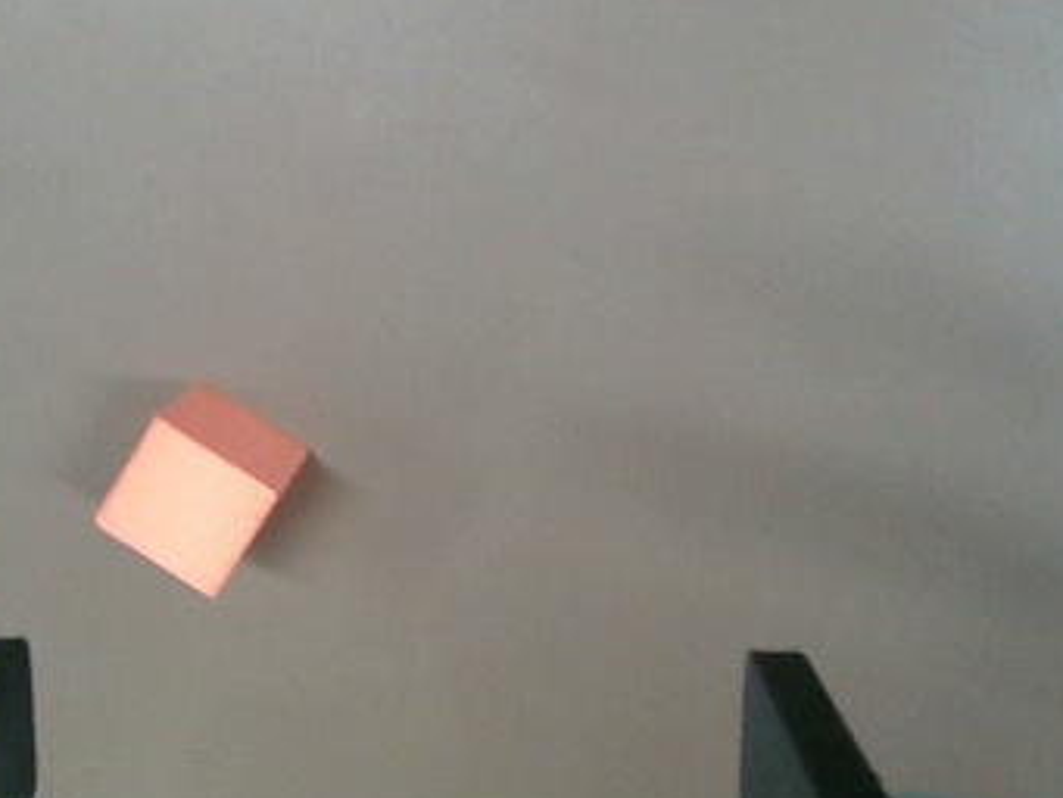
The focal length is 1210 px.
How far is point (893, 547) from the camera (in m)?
0.556
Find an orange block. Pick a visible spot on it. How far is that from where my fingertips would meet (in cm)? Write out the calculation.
Where the fingertips would meet: pixel (389, 713), depth ~ 16.4 cm
Orange block: pixel (210, 469), depth ~ 52.0 cm
Ahead = object depth - fingertip depth = 52.0 - 16.4 = 35.6 cm
Right of the fingertips ~ -9.9 cm
Down from the fingertips ~ 2.9 cm
Total distance = sqrt(ahead**2 + right**2 + down**2) = sqrt(35.6**2 + (-9.9)**2 + 2.9**2) = 37.1 cm
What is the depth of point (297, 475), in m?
0.580
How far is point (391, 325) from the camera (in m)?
0.562
